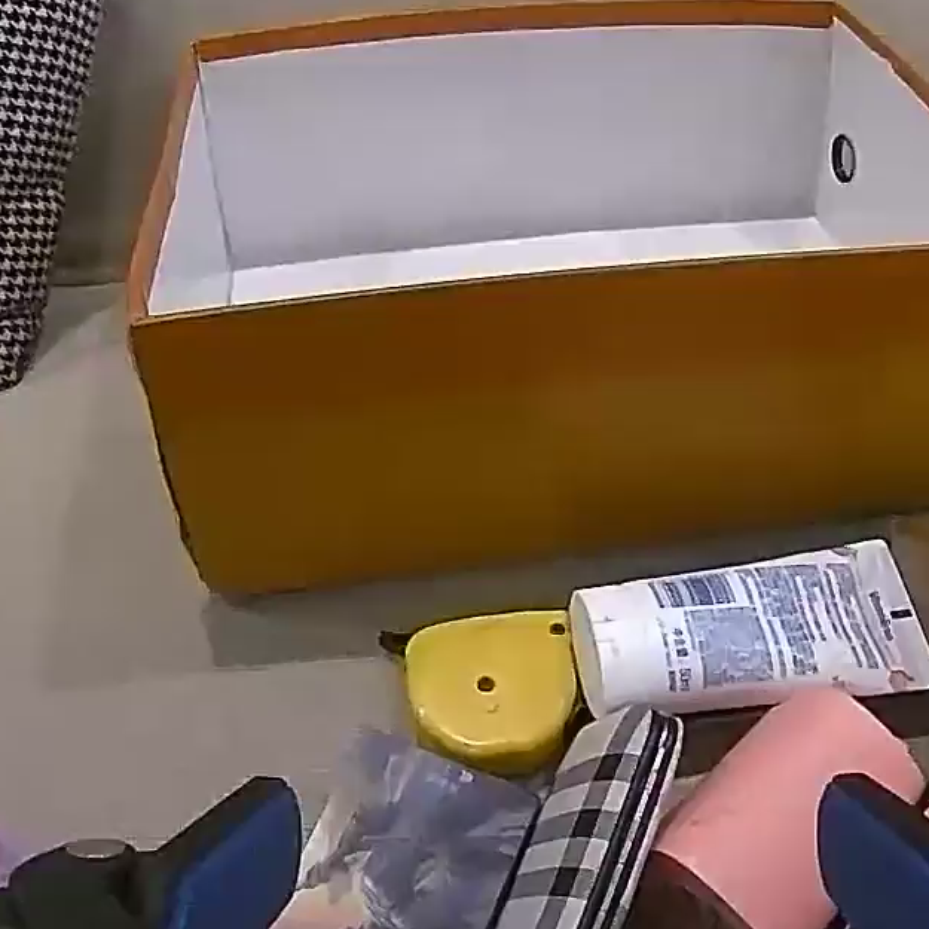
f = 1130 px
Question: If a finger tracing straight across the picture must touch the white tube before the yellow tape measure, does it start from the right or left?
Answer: Right.

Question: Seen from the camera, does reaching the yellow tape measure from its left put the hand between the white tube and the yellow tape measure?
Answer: No.

